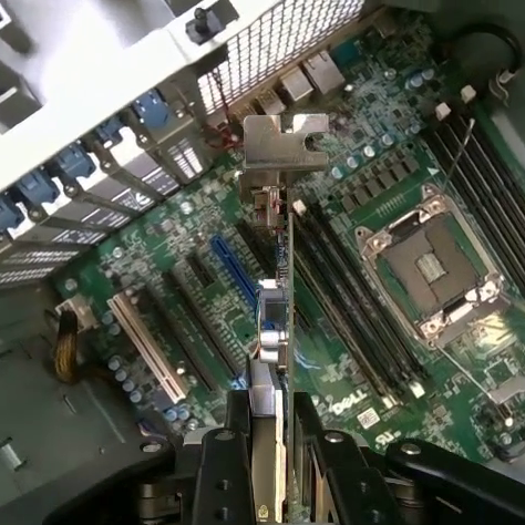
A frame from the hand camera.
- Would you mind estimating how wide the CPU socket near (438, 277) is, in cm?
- 7.8 cm
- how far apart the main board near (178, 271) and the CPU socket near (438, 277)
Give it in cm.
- 18.2 cm
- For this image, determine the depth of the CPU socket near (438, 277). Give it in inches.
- 11.9 in
